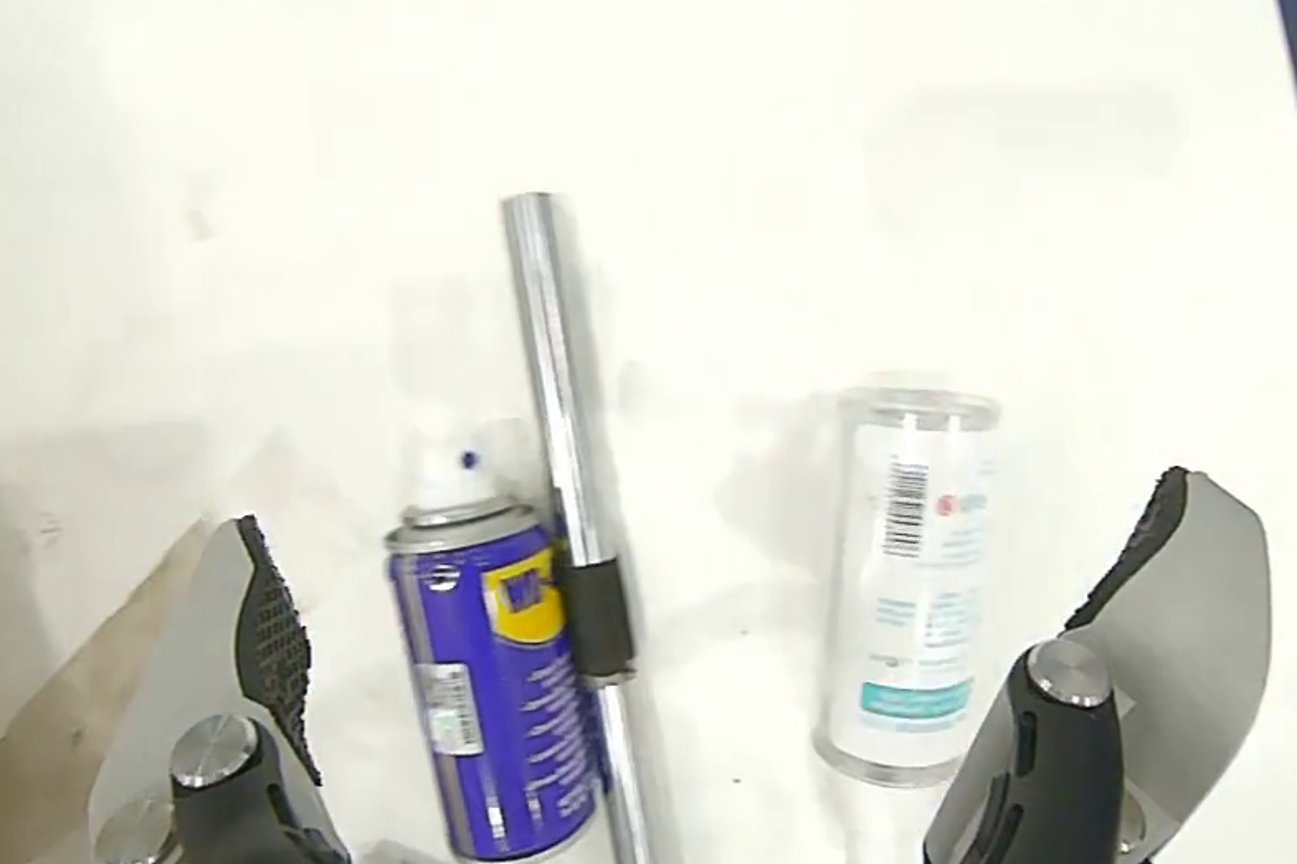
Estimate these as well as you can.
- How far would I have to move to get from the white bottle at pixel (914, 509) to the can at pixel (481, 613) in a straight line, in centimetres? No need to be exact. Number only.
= 11
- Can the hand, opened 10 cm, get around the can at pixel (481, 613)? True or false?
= true
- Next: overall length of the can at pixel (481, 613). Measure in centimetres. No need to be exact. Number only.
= 10
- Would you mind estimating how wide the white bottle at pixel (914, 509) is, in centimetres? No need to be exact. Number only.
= 4
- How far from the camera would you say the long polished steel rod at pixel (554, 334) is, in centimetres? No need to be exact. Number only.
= 22
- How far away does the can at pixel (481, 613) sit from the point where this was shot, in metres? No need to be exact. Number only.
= 0.21
